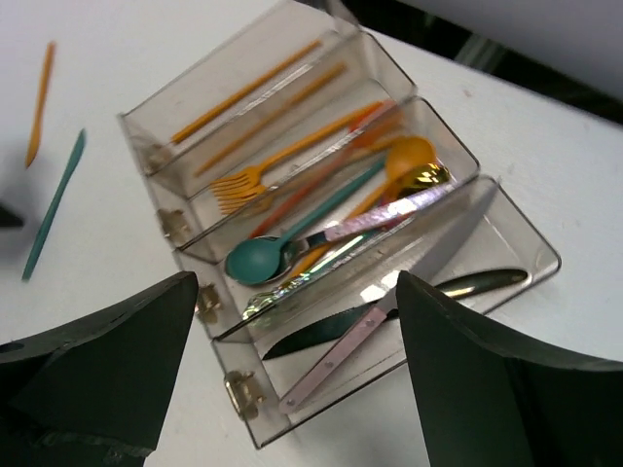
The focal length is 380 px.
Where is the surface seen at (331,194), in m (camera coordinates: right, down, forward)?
(0.018, -0.041, 0.343)

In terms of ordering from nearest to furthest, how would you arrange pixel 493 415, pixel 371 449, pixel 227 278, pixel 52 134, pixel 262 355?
pixel 493 415 → pixel 371 449 → pixel 262 355 → pixel 227 278 → pixel 52 134

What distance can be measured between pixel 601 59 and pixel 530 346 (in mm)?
326

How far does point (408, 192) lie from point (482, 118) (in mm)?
99

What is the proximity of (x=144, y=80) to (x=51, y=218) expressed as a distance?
0.643 feet

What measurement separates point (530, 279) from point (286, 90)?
0.27 meters

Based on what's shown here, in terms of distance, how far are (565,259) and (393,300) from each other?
0.436 ft

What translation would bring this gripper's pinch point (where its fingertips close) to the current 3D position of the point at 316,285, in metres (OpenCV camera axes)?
(0.010, 0.017, 0.130)

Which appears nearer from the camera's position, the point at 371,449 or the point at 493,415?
the point at 493,415

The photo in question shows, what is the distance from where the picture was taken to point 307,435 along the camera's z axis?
30.0 centimetres

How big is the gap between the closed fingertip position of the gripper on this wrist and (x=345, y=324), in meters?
0.17

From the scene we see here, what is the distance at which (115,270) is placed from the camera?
0.39 metres

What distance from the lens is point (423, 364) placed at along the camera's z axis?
0.381 ft

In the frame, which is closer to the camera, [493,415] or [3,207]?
[493,415]

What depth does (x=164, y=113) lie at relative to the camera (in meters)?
0.39

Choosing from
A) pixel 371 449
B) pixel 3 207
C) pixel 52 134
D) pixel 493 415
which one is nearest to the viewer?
pixel 493 415

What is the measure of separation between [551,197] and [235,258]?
0.26 m

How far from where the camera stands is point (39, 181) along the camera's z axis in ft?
1.51

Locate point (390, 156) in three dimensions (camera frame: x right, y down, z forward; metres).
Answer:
(0.068, -0.072, 0.330)

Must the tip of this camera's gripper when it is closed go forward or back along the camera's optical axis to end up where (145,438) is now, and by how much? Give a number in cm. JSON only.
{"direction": "back", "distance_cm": 4.4}

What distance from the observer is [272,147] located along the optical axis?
1.234ft

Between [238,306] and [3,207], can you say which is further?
[3,207]

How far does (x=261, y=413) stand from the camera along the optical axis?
27.2cm

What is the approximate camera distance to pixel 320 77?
0.37 meters

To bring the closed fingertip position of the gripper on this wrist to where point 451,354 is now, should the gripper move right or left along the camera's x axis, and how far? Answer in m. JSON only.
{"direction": "right", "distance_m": 0.041}

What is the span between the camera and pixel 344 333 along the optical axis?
1.006 ft

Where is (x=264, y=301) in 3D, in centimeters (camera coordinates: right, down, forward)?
(-4.1, 5.3, 32.7)
